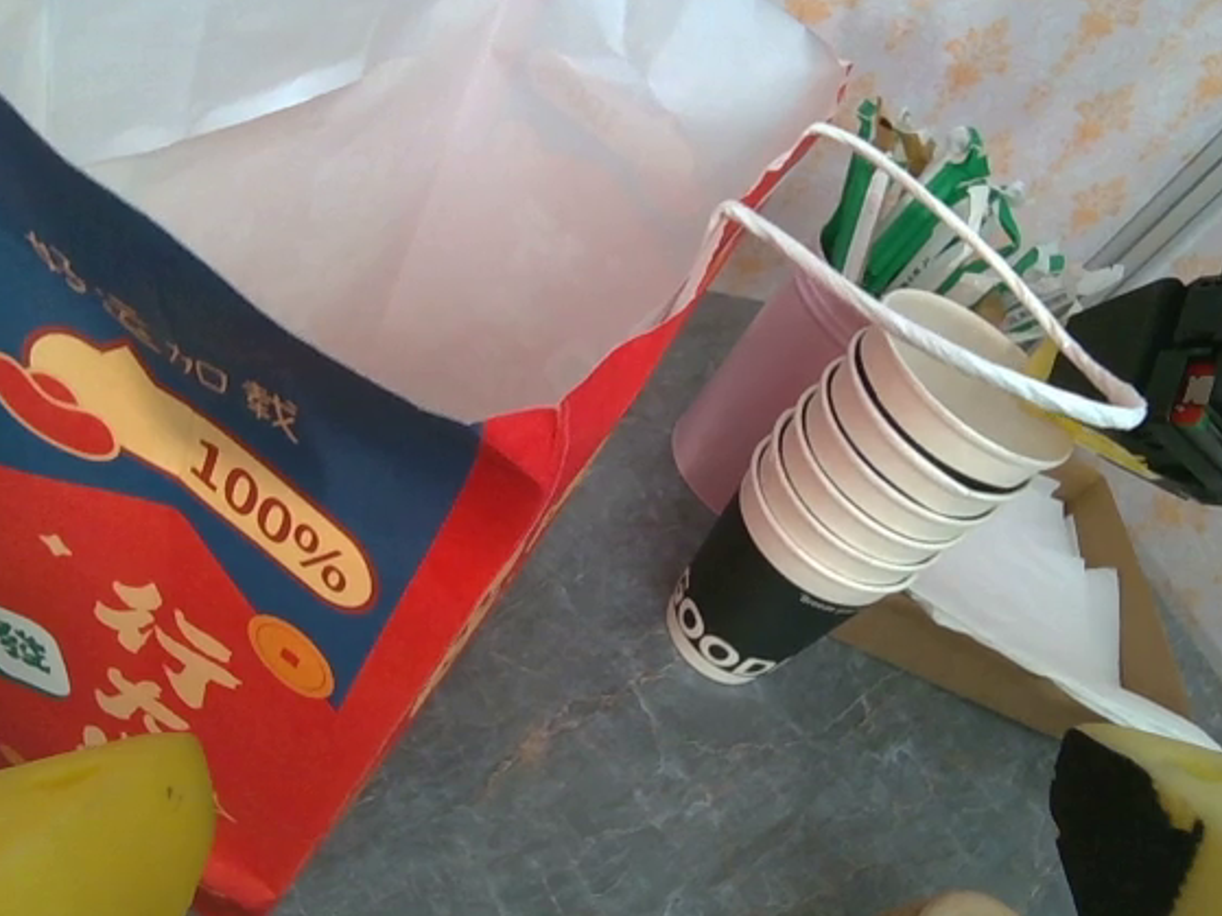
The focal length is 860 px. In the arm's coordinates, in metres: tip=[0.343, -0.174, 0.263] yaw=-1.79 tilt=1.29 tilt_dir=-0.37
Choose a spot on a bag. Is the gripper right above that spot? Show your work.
Bag: pixel (191, 477)
Going straight down, the gripper lands: below the picture
Offset right in the picture ≈ -0.060 m
Offset up in the picture ≈ 0.057 m
Picture right, in the arm's axes = (cos(yaw), sin(yaw)) = (cos(-1.79), sin(-1.79)) = (-0.217, -0.976)
Picture up, in the arm's axes = (-sin(yaw), cos(yaw)) = (0.976, -0.217)
Move = offset right × picture right + offset up × picture up = -0.060 × (-0.217, -0.976) + 0.057 × (0.976, -0.217) = (0.069, 0.046) m
Goal = tip + move = (0.343, -0.174) + (0.069, 0.046) = (0.412, -0.128) m
Distance to move = √(0.069² + 0.046²) = 0.083 m
Lined up (within 0.02 m)? 0.083 ≥ 0.02, so no
